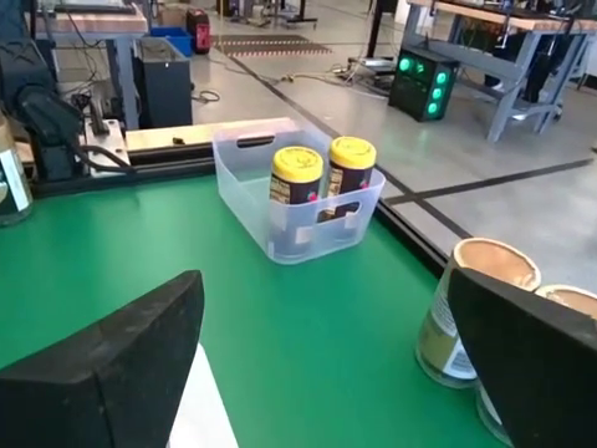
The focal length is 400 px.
Camera view: the tan lid near <488, 255> left or right of the gripper?
A) right
B) left
-> A)
Distance of the yellow lid near <297, 168> from the lens?
A) 25 inches
B) 15 inches
-> B)
What distance along the pointing axis separates the jaws from the tan lid near <488, 255>?
A) 14 inches
B) 7 inches
-> B)
